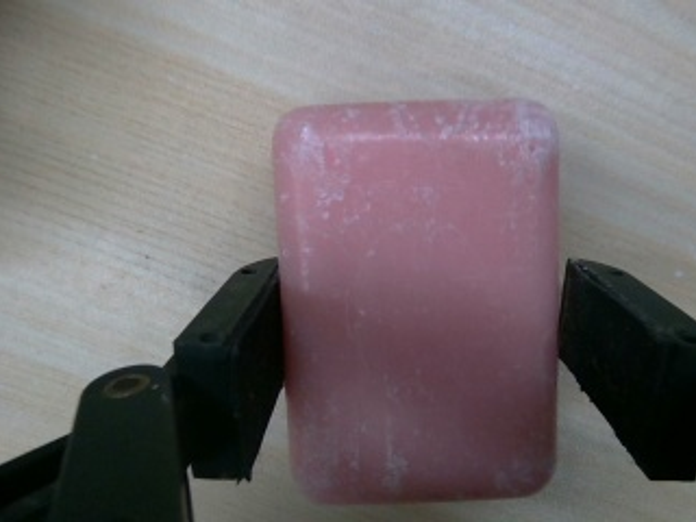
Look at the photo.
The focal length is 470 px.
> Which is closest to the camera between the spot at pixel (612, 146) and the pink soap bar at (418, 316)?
pink soap bar at (418, 316)
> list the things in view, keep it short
pink soap-like bar, black gripper fingers, wood-grain surface
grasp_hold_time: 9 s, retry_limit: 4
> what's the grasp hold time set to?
The grasp hold time is set to 9 s.
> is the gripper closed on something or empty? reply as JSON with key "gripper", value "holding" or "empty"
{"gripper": "holding"}
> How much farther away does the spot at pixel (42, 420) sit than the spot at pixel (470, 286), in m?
0.048
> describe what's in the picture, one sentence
A pink rounded rectangular block, likely a bar of soap, sits between two black gripper fingers above a light wood-grain surface.
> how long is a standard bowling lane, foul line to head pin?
60 feet (about 18.3 m)
